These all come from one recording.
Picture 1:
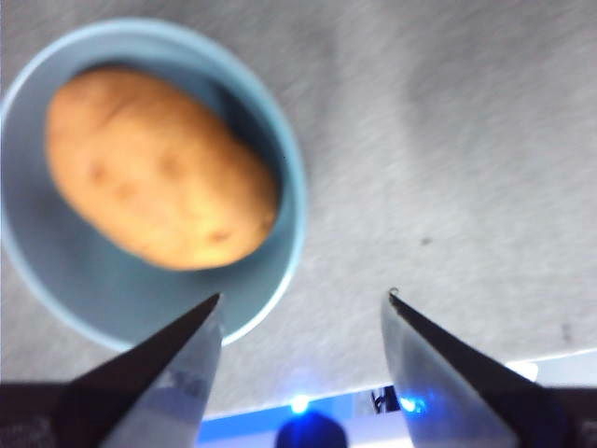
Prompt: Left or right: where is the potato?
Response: left

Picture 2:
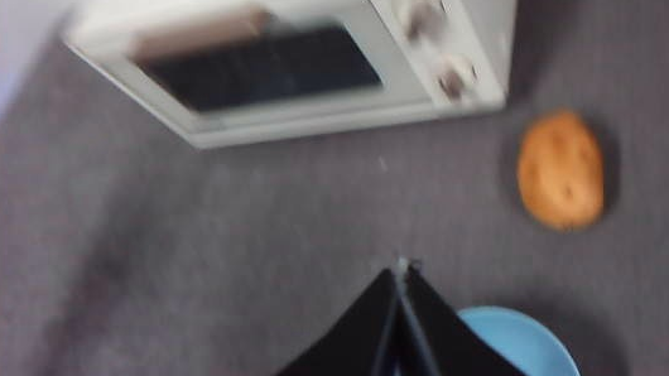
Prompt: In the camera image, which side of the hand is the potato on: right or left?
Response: right

